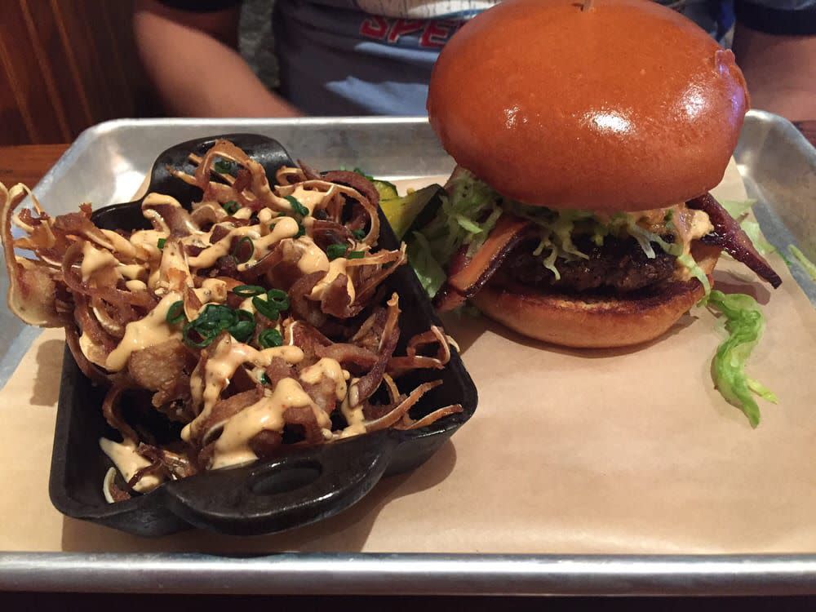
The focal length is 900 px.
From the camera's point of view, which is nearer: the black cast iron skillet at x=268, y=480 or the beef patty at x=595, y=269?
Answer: the black cast iron skillet
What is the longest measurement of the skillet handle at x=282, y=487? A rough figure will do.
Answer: roughly 3 inches
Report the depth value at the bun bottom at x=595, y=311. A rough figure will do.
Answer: roughly 16 inches
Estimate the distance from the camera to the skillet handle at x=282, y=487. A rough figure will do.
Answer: roughly 12 inches
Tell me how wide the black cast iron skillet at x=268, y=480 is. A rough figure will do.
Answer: roughly 6 inches
